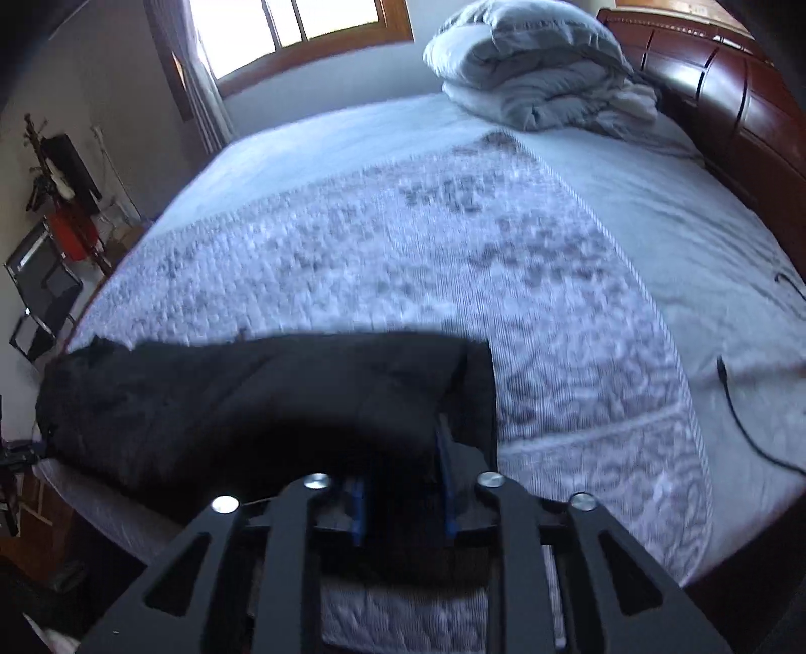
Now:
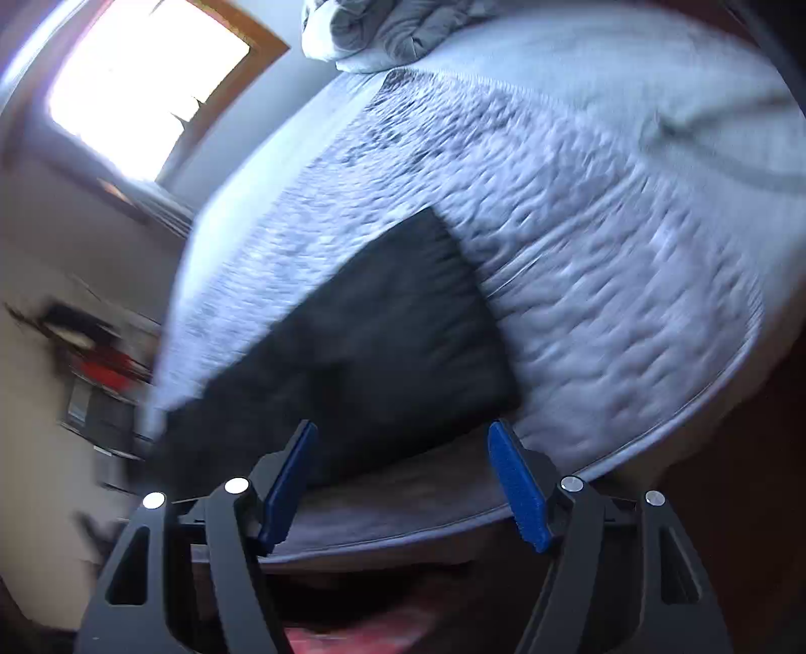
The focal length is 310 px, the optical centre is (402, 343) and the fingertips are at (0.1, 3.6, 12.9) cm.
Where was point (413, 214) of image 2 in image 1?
[462, 328]
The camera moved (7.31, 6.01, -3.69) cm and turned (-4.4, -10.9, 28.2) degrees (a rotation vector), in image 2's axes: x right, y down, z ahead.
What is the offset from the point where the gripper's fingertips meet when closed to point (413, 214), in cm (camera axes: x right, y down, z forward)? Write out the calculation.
In image 1: (462, 328)
Lens distortion: small
With the camera's turn undone = (462, 328) rotated by (4.4, 10.9, -28.2) degrees = (503, 260)
Shift in x = 503 - 413 = 90 px
Pixels from centre = 503 - 402 = 101 px
Depth = (focal length * move right - pixels from centre * move ahead) / shift = (310 * 7.31 - 101 * (-3.69)) / 90 = (2266.1 - (-372.69)) / 90 = 2638.79 / 90 = 29.3 cm
Right of the camera ≈ 1.1 cm
Down from the camera ≈ -12.9 cm
From the fingertips = (right, down, depth) - fingertips = (1.1, -12.9, 29.3) - (0.1, 3.6, 12.9) = (1.0, -16.5, 16.4) cm
If I closed now, would that point be between the fingertips? no
